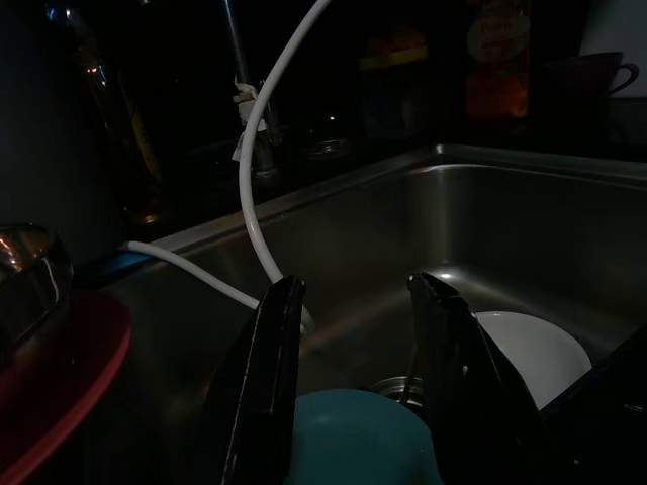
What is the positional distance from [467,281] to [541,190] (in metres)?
0.163

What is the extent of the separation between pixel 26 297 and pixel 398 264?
474mm

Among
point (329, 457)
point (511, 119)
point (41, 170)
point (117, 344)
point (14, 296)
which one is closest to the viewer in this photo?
point (14, 296)

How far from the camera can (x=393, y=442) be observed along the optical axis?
0.395m

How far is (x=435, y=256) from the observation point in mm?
597

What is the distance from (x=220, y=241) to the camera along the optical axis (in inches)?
17.88

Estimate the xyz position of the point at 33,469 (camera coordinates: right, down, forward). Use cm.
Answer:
(-11.0, 8.6, 15.3)

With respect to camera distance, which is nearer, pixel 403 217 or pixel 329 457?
pixel 329 457

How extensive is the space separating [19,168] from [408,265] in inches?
18.12

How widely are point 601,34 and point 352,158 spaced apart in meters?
0.430

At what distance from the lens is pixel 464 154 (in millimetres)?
576

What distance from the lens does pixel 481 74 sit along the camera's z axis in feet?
1.883

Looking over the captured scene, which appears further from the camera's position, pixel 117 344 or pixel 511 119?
pixel 511 119

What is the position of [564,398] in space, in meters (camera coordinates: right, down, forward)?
(0.094, 0.063, 0.161)

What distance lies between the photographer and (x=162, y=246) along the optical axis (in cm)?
43.1

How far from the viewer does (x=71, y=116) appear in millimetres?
353

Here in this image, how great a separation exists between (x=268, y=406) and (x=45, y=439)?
0.503ft

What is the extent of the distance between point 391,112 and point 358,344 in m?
0.330

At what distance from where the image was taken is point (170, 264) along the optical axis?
42.5cm

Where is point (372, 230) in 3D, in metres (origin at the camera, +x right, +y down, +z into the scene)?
(0.061, -0.013, 0.551)

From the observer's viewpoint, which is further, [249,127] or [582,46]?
[582,46]

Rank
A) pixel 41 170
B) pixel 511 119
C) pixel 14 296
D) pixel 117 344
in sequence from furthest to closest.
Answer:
pixel 511 119, pixel 41 170, pixel 117 344, pixel 14 296

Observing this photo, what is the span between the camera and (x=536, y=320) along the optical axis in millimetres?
461
